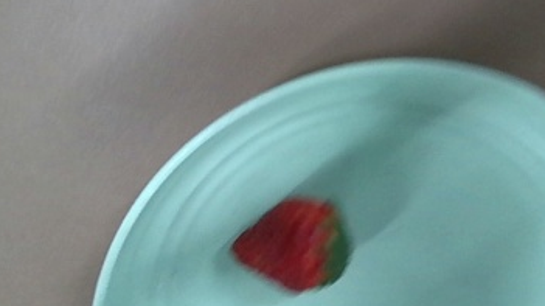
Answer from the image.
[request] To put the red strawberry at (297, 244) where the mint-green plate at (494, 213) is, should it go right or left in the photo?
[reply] Right
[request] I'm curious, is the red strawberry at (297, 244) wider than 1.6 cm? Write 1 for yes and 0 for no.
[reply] 1
